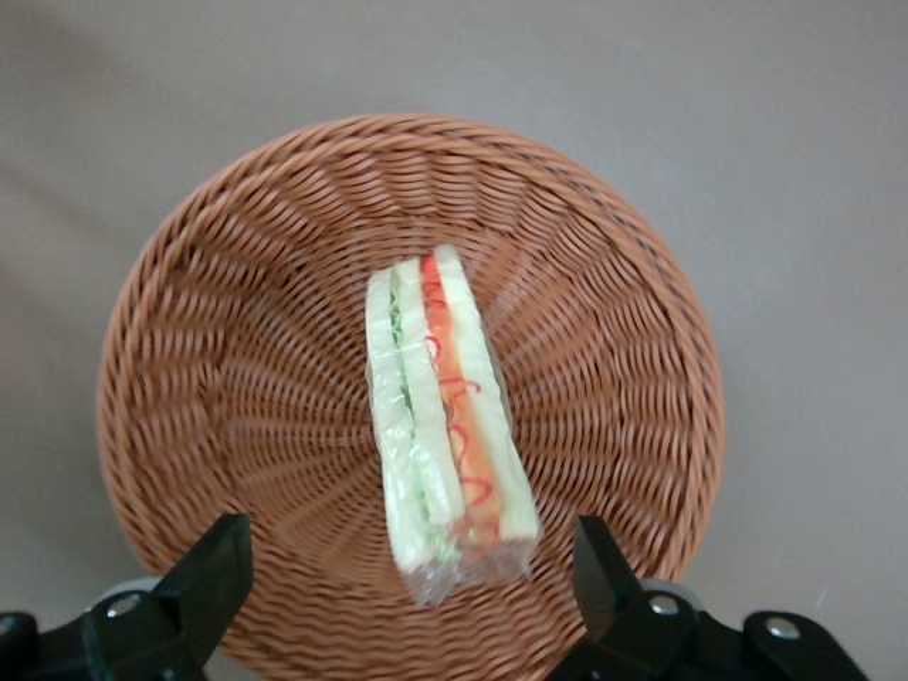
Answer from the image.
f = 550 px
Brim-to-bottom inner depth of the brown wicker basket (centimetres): 4.0 centimetres
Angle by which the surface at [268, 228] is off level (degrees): 57 deg
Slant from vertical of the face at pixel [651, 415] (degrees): 28 deg
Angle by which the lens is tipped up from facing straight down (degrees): 10 deg
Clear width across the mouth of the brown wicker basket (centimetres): 26.5 centimetres
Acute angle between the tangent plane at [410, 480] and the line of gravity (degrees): 40 deg
